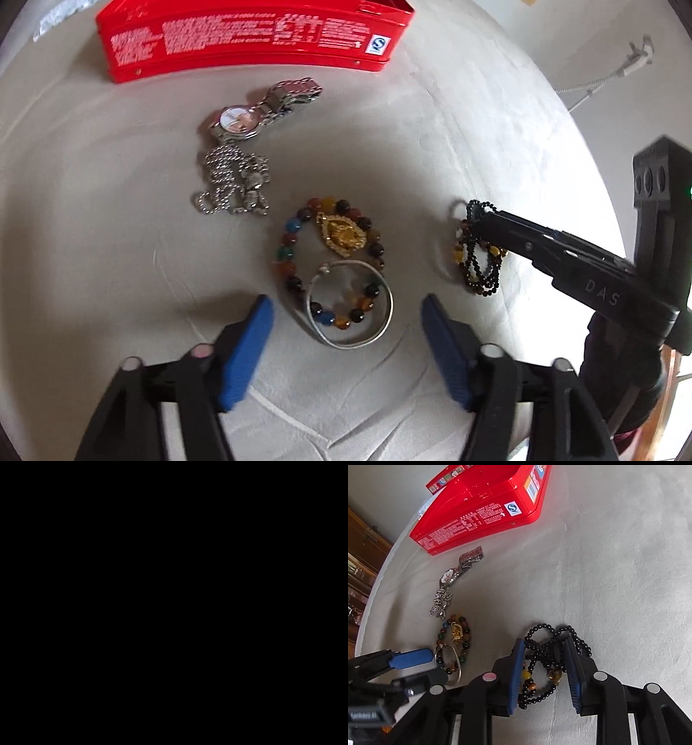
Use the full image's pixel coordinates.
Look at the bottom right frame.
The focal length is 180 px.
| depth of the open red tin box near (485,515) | 211 millimeters |
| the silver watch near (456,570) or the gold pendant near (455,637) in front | the gold pendant |
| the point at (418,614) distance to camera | 260 millimeters |
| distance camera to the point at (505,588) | 185 millimeters |
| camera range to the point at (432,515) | 322 millimeters |
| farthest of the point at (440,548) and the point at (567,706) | the point at (440,548) |
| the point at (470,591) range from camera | 212 millimeters |
